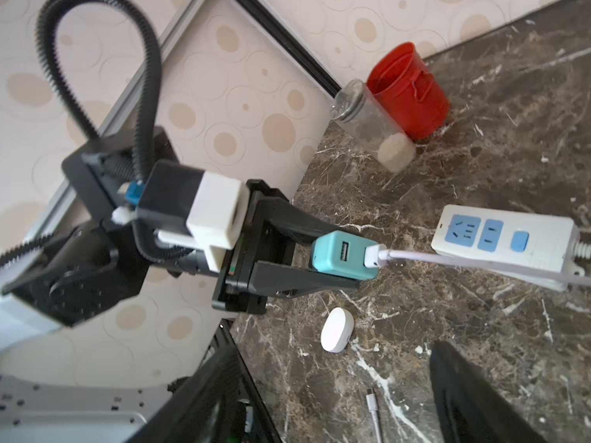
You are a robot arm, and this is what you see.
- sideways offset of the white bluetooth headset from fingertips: 0.1 cm to the right.
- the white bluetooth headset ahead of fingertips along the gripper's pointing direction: 20.6 cm.
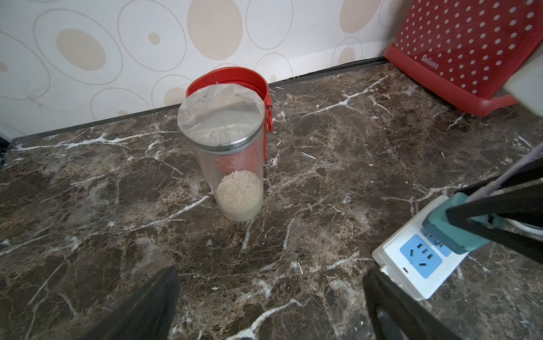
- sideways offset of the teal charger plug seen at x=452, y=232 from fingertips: 18.4 cm to the right.
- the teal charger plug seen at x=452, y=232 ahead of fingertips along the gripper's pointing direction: 8.1 cm.
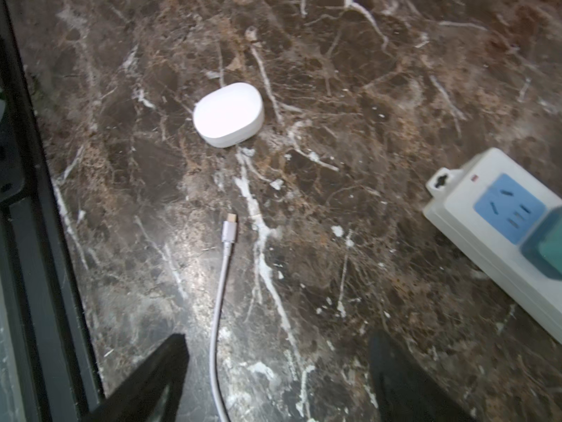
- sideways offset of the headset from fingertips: 4.2 cm to the left.
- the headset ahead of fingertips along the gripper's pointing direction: 14.5 cm.
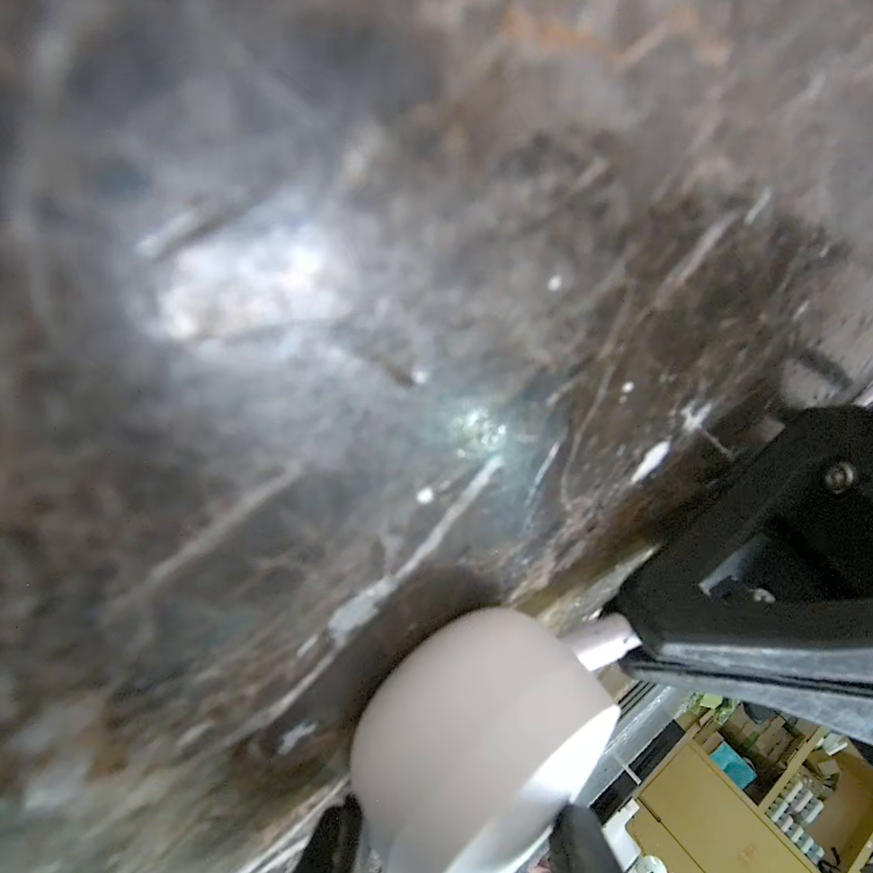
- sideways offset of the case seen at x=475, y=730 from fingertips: 0.3 cm to the right.
